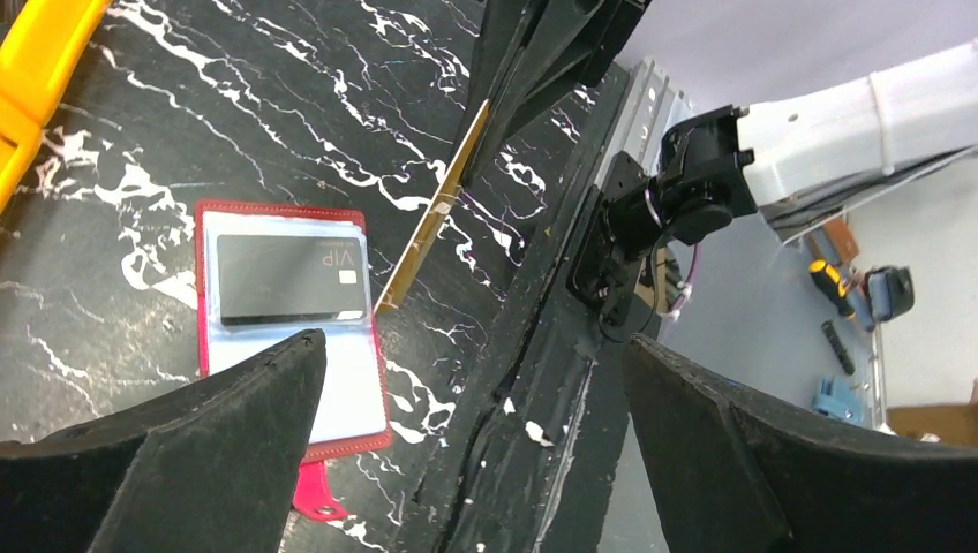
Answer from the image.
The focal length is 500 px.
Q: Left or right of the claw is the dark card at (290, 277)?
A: Left.
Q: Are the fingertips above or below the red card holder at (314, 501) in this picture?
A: In the picture, the fingertips are above the red card holder at (314, 501).
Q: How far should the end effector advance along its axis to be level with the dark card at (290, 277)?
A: The dark card at (290, 277) is 11.2 centimetres ahead.
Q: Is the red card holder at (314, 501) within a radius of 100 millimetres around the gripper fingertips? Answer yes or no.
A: No
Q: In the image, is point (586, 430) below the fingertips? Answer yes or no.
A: Yes.
